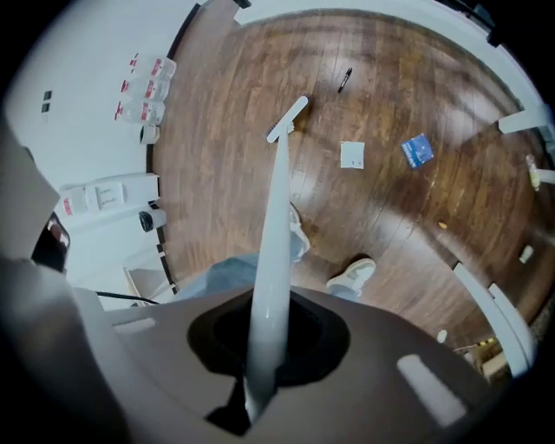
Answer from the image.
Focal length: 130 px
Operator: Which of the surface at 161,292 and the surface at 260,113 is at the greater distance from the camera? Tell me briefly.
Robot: The surface at 161,292 lies farther out.
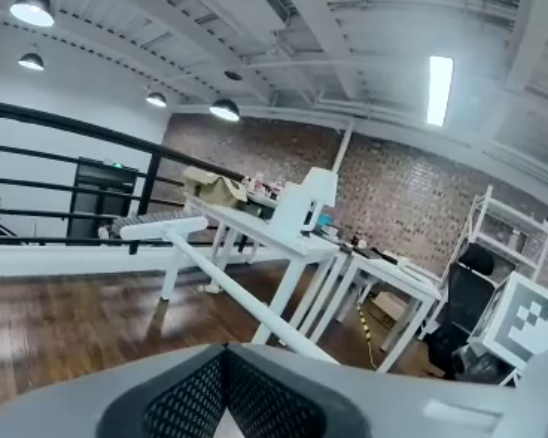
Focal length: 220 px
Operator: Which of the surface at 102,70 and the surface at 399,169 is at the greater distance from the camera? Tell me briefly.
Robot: The surface at 102,70 lies farther out.
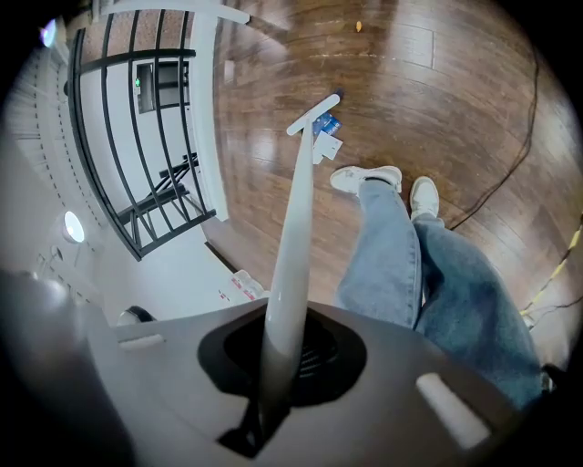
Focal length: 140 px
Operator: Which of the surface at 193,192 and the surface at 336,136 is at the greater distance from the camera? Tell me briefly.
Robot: The surface at 193,192 lies farther out.
